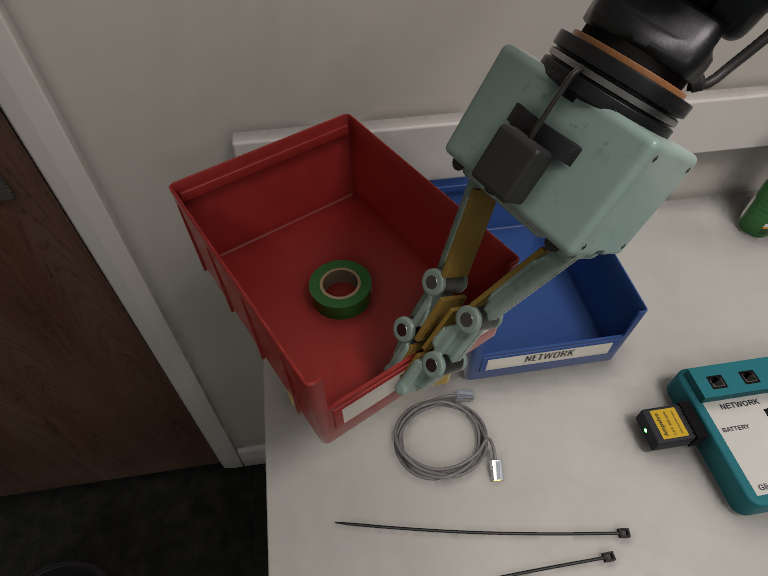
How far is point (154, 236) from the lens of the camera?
76.2 cm

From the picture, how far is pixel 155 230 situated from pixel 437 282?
511 mm

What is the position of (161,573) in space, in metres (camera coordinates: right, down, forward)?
(-0.518, 0.665, 1.244)

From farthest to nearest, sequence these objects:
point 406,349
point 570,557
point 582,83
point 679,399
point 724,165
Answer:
point 724,165 > point 679,399 > point 570,557 > point 406,349 > point 582,83

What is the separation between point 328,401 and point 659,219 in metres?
0.65

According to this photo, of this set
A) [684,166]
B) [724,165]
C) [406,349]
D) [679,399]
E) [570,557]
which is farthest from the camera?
[724,165]

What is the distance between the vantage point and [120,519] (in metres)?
1.32

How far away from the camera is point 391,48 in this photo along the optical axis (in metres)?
0.60

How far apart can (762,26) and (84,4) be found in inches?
30.47

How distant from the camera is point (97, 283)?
819 mm

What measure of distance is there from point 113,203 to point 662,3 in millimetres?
662

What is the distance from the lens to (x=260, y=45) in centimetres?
57.8

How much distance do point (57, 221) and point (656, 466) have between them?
80.7cm

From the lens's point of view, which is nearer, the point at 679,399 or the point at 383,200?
the point at 383,200

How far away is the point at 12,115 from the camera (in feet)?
1.91

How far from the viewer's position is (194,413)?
1150 millimetres

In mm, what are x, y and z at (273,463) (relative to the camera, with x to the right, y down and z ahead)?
(-124, 196, 597)

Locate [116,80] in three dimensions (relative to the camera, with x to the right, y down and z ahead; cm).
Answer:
(-29.2, -22.6, 58.2)

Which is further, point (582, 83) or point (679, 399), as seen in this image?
point (679, 399)

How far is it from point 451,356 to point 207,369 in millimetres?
760

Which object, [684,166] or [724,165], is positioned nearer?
[684,166]

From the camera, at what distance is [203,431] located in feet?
4.01

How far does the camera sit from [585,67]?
29.0cm
